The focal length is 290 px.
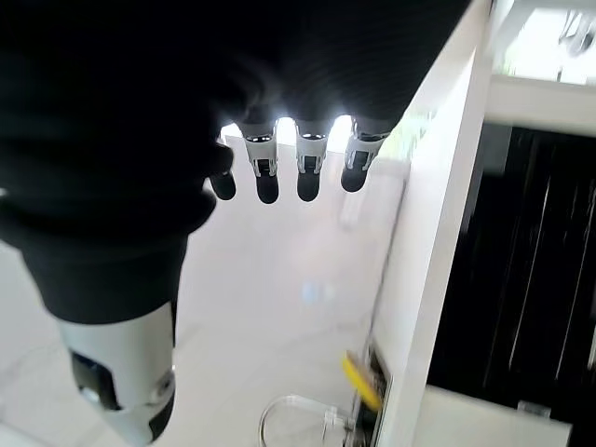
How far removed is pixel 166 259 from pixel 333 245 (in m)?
1.046

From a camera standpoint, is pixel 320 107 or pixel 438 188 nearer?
pixel 320 107

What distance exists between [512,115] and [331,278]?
27.70 inches

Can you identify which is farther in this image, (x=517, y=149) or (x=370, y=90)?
(x=517, y=149)

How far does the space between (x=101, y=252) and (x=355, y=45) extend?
6.6 centimetres

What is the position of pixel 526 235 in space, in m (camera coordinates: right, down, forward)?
(0.437, -0.007, 0.525)

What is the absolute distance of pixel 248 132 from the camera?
10.8 centimetres

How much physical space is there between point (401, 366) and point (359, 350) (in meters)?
0.550

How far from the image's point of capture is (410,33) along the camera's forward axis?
6.3cm

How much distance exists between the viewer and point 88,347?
0.205 feet

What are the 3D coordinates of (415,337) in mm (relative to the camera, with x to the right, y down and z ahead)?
(233, 172, 515)

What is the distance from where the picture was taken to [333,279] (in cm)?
107.8

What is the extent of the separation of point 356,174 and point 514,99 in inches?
22.40

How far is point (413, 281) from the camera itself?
0.603 m

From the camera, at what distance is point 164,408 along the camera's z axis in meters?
0.081

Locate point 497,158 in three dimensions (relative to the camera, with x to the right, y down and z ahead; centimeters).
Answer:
(39.4, -14.7, 53.7)

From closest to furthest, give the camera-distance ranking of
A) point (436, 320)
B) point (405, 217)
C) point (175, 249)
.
point (175, 249) < point (436, 320) < point (405, 217)

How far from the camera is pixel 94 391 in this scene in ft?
0.224

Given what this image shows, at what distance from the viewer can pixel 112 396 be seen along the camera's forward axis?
0.069 meters

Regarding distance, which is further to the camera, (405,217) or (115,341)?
(405,217)

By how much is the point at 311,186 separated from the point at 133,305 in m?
0.137

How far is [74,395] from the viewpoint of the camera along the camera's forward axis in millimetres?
1172

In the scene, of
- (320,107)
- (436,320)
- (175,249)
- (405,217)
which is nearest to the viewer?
(175,249)
